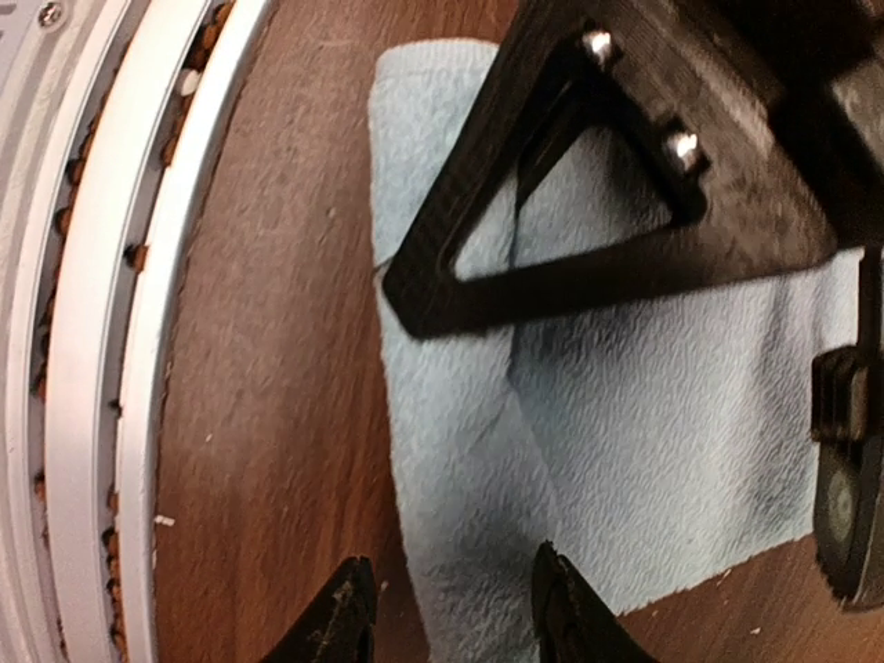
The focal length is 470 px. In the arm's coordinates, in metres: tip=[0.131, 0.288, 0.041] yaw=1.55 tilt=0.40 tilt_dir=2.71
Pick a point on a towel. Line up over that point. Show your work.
Towel: pixel (633, 434)
Spot straight below the gripper: (446, 549)
Offset right in the image ≈ 0.054 m
Offset up in the image ≈ 0.024 m
Image right, in the arm's axes = (cos(yaw), sin(yaw)) = (cos(1.55), sin(1.55)) = (0.021, 1.000)
Image up, in the arm's axes = (-sin(yaw), cos(yaw)) = (-1.000, 0.021)
Move = offset right × image right + offset up × image up = 0.054 × (0.021, 1.000) + 0.024 × (-1.000, 0.021) = (-0.023, 0.055) m
Target = tip + move = (0.131, 0.288) + (-0.023, 0.055) = (0.108, 0.343) m
Distance to move = √((-0.023)² + 0.055²) = 0.060 m
Lined up already (within 0.02 m)? 0.060 ≥ 0.02, so no
